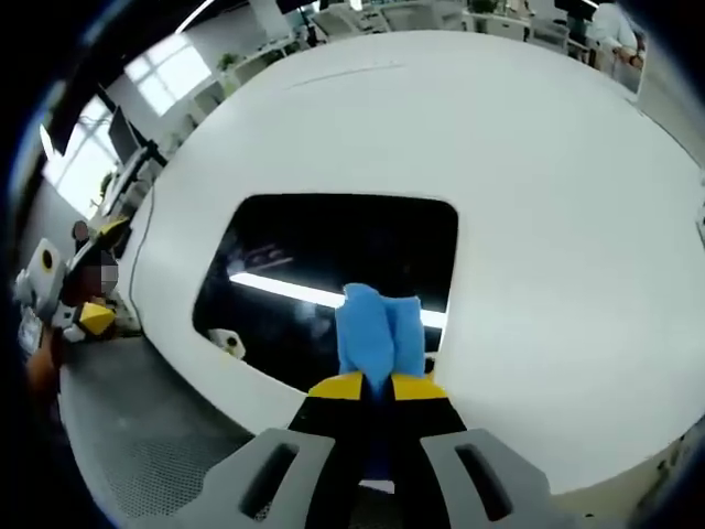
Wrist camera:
- whether the spot at (179, 209) is farther from the viewer than the spot at (520, 133)
- yes
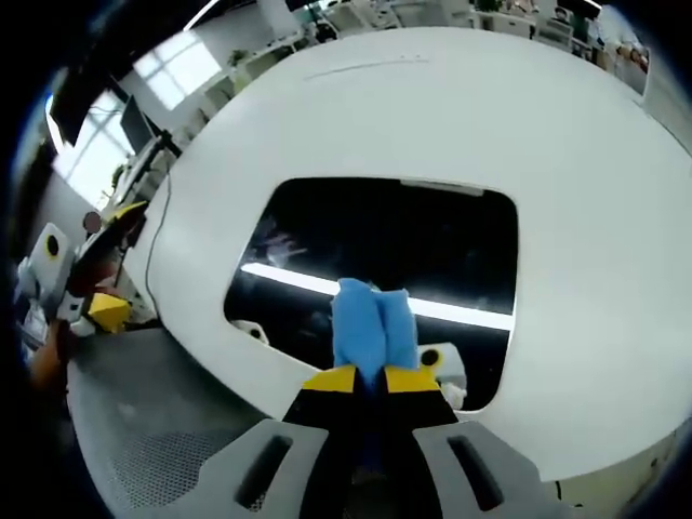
- whether the spot at (224, 101) is farther from the viewer than the spot at (237, 222)
- yes
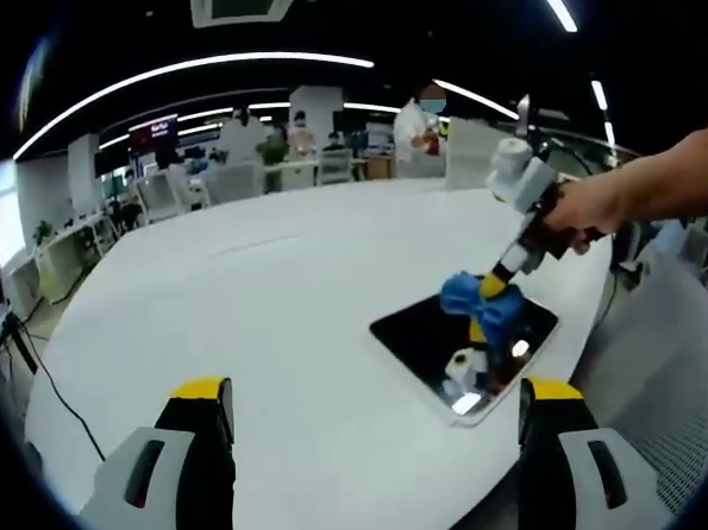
- whether the spot at (505, 209) is farther from the viewer than the spot at (190, 165)
- no
